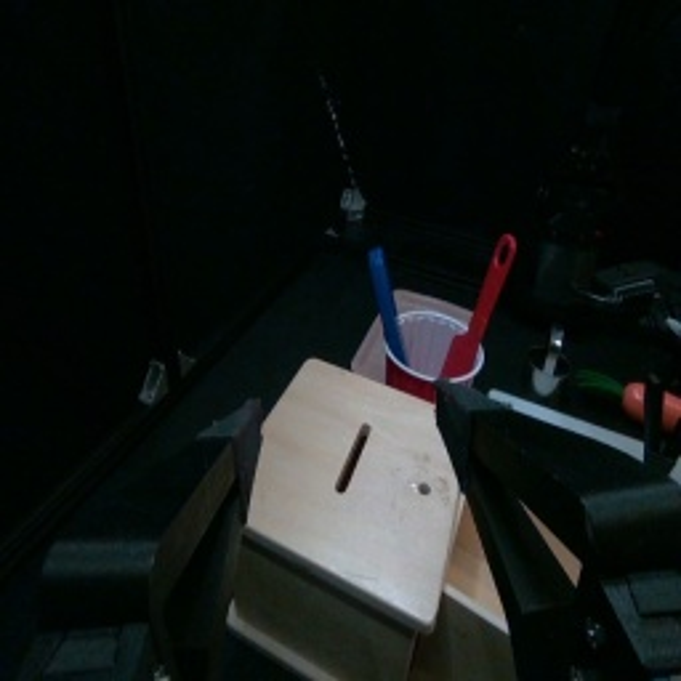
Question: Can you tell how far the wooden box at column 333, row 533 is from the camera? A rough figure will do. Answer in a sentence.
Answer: The depth of the wooden box at column 333, row 533 is 250 mm.

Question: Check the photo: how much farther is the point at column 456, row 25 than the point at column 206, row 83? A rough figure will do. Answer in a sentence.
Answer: Relative to the camera, the point at column 456, row 25 is deeper than the point at column 206, row 83 by 255 mm.

